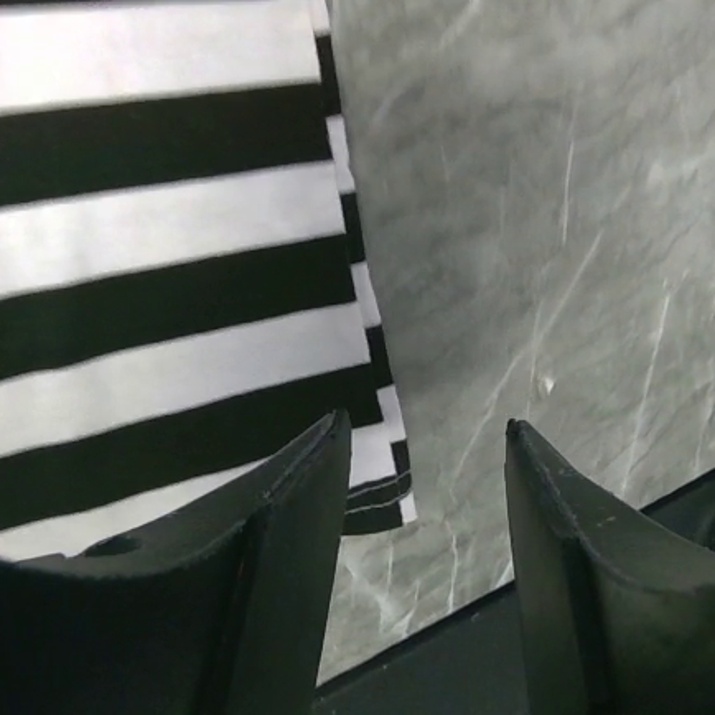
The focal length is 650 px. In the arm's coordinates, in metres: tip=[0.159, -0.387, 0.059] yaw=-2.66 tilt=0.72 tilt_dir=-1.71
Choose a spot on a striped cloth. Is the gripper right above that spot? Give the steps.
Striped cloth: at (152, 307)
Spot straight below the gripper: (359, 369)
Gap right in the picture ≈ -0.053 m
Gap up in the picture ≈ 0.024 m
Picture right, in the arm's axes = (cos(yaw), sin(yaw)) = (cos(-2.66), sin(-2.66)) = (-0.886, -0.463)
Picture up, in the arm's axes = (-sin(yaw), cos(yaw)) = (0.463, -0.886)
Move = gap right · picture right + gap up · picture up = -0.053 · (-0.886, -0.463) + 0.024 · (0.463, -0.886) = (0.058, 0.003) m
Goal = tip + move = (0.159, -0.387) + (0.058, 0.003) = (0.217, -0.384) m
Distance to move = √(0.058² + 0.003²) = 0.058 m
Lined up (within 0.02 m)? 0.058 ≥ 0.02, so no
